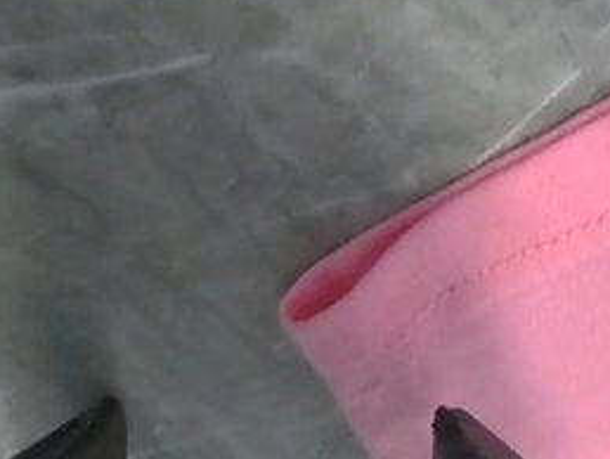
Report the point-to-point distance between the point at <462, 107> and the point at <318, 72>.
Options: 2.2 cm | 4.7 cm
2.2 cm

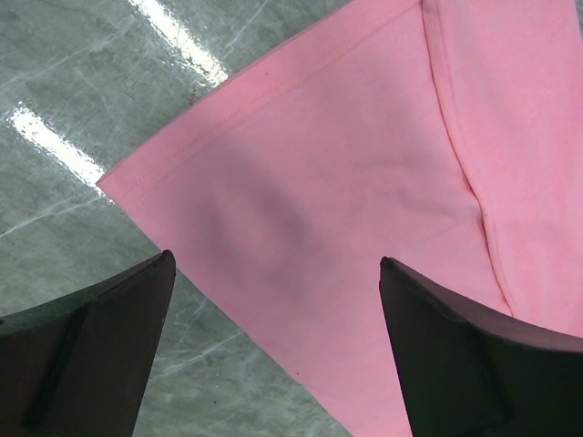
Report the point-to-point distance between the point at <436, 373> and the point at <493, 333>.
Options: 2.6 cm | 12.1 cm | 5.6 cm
2.6 cm

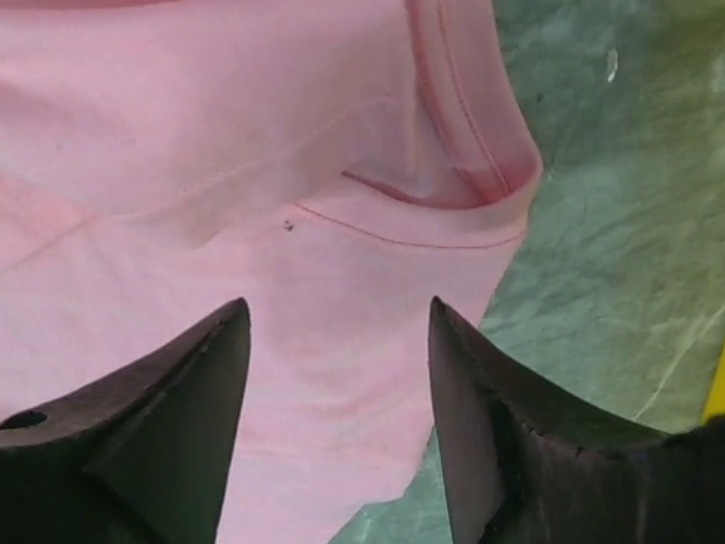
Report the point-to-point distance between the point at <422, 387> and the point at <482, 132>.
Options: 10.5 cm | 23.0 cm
10.5 cm

